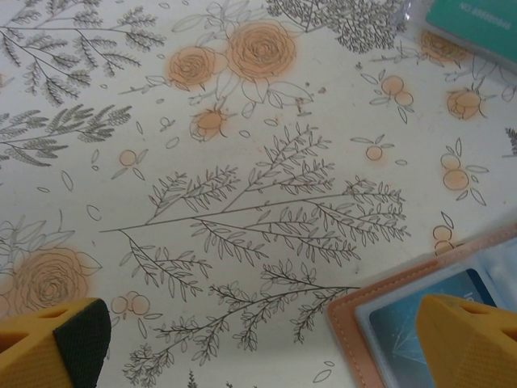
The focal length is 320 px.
Input: Still short of the blue-grey credit card located at (392, 322) after the jaws advance 17 millimeters straight ahead? (Y/N)
Output: Y.
Input: How big a vertical shift, in the tool frame, aims the gripper at the blue-grey credit card located at (392, 322)?
Output: Down by 42 millimeters.
Input: From the tips of the fingers, how far forward along the approach axis is the teal card located at (485, 23)?
Output: 119 millimeters.
Input: Say whether the card holder located at (342, 309) is left of the gripper. (Y/N)
Output: N.
